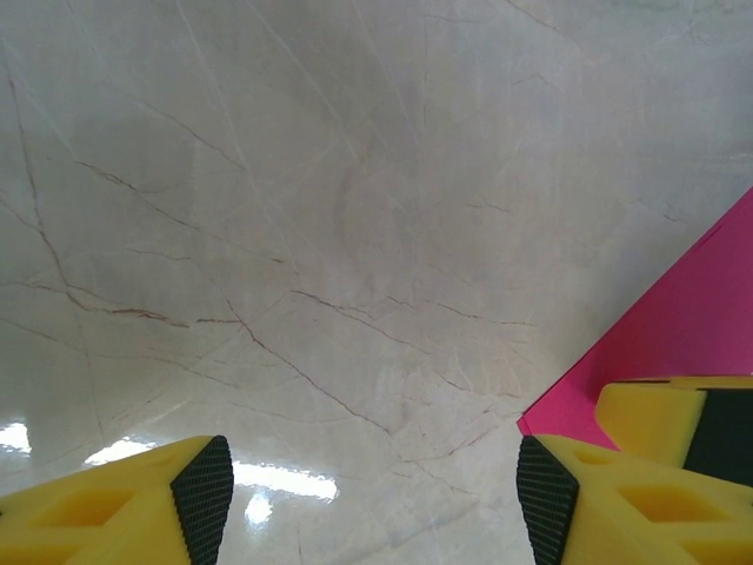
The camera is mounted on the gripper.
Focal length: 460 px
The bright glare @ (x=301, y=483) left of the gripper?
yep

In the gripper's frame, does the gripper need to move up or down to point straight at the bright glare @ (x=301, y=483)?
down

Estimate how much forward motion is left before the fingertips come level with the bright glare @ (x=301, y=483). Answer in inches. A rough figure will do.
1 inch

